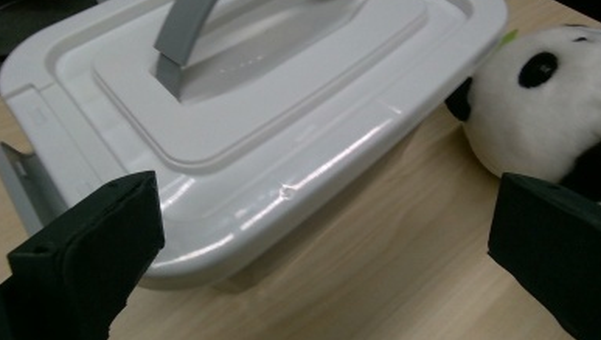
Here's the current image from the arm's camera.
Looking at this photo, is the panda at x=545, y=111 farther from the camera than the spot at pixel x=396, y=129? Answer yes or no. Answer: Yes.
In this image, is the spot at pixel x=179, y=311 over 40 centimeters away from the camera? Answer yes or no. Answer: No.
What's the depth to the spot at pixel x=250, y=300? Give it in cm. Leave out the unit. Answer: 23.0
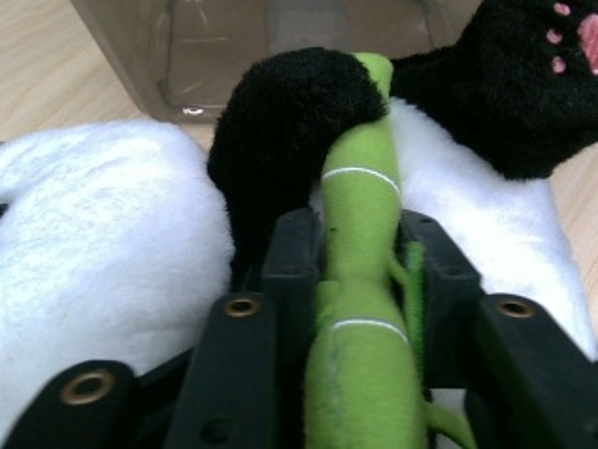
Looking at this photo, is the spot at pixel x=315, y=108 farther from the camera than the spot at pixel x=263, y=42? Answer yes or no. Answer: No.
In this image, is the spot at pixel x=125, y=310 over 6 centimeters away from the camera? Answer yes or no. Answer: Yes.
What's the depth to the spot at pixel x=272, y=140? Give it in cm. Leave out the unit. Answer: 10.4
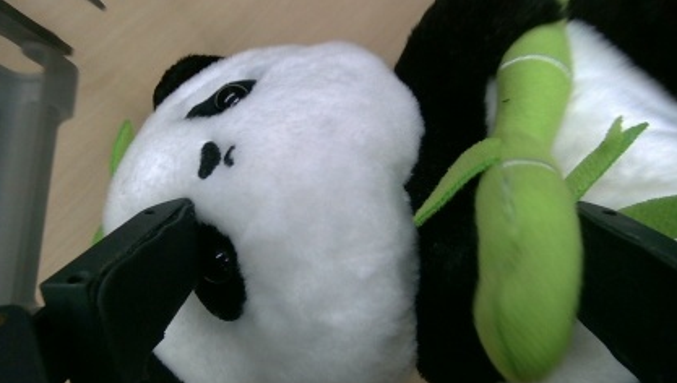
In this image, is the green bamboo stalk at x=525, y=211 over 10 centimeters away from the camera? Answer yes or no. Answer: No.
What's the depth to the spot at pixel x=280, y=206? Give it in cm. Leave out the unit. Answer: 8.0
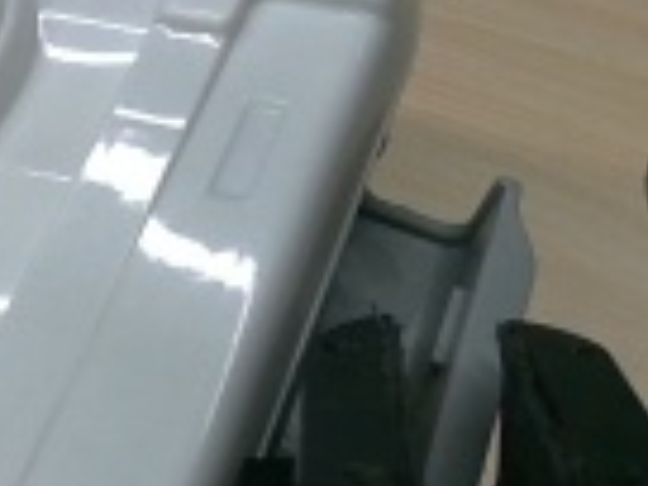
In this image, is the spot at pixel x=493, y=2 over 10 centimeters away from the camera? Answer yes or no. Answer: Yes.
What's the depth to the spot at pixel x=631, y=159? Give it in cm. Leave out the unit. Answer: 25.6
